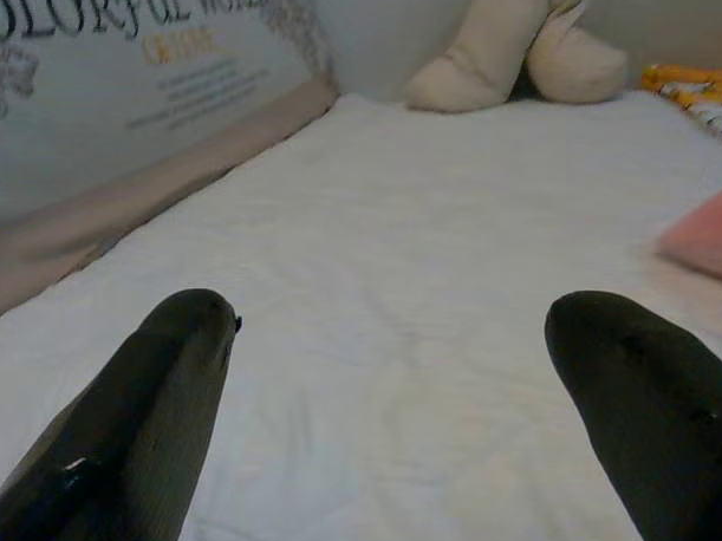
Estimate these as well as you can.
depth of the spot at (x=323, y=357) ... 37.1 centimeters
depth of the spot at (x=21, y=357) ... 42.2 centimeters
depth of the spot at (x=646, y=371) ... 7.2 centimeters
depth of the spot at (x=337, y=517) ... 25.7 centimeters
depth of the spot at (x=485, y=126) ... 91.4 centimeters
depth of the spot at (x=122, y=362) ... 7.1 centimeters
